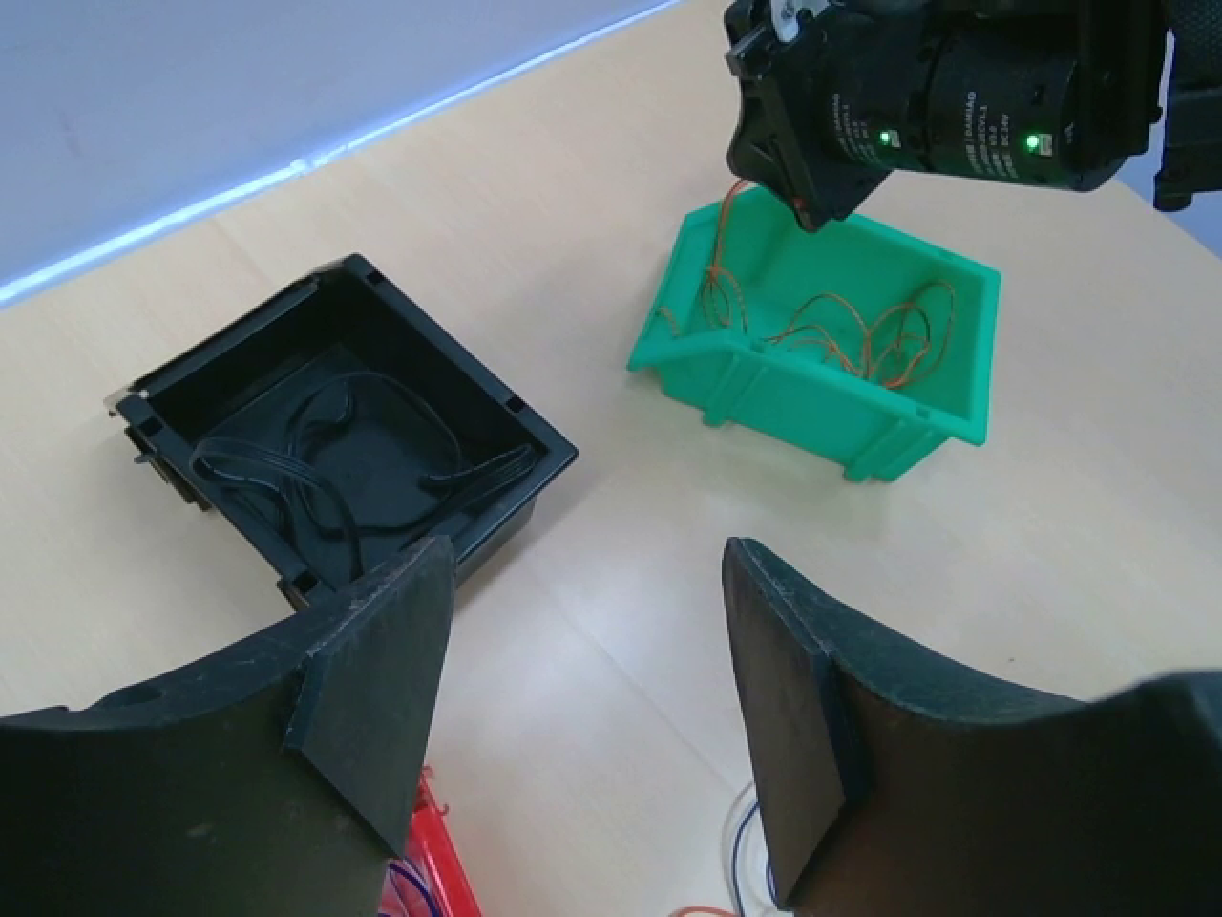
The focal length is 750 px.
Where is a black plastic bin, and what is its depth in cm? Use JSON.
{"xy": [337, 383], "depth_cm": 39.0}
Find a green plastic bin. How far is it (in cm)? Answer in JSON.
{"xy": [757, 383], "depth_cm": 38.5}
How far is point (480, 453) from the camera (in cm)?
37.2
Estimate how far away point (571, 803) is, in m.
0.331
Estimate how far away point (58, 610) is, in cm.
32.2
